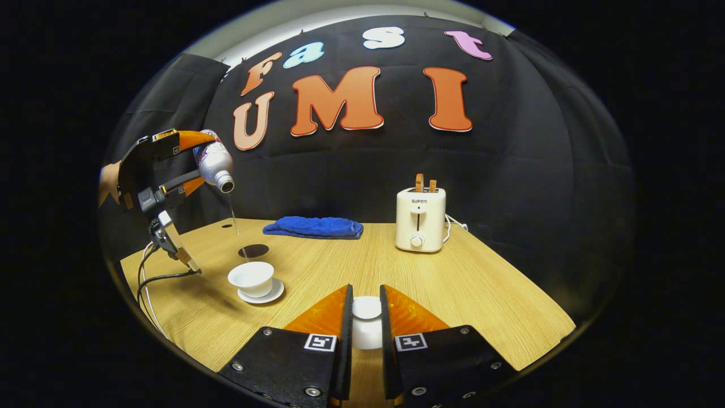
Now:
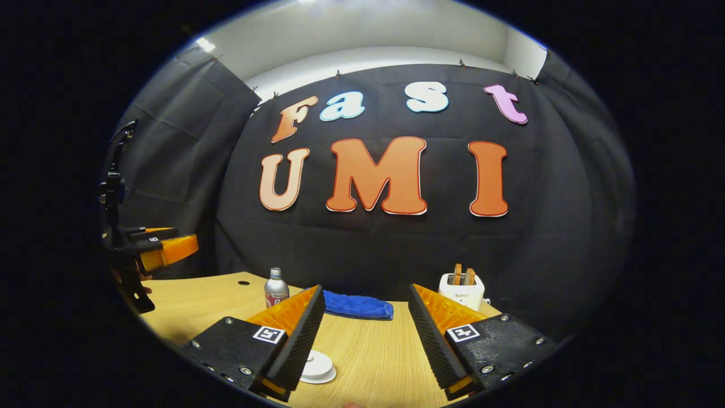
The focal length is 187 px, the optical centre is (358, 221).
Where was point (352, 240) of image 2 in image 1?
[319, 161]
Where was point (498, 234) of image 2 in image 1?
[462, 148]
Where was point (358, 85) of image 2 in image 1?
[319, 37]
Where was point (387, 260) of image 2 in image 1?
[354, 175]
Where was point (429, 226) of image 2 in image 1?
[388, 139]
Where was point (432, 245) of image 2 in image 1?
[395, 157]
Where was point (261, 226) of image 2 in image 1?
[237, 167]
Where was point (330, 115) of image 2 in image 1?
[292, 63]
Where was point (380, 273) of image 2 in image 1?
[350, 190]
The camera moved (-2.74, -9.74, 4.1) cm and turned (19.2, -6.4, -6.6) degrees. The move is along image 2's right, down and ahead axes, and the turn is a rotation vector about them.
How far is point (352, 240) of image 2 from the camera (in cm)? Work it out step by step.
Match in image 1: (319, 161)
Lens distortion: too large to triangulate
Depth by eye ≈ 58.2 cm
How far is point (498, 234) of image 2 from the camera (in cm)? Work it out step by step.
Match in image 1: (462, 148)
Lens distortion: too large to triangulate
Depth by eye ≈ 44.6 cm
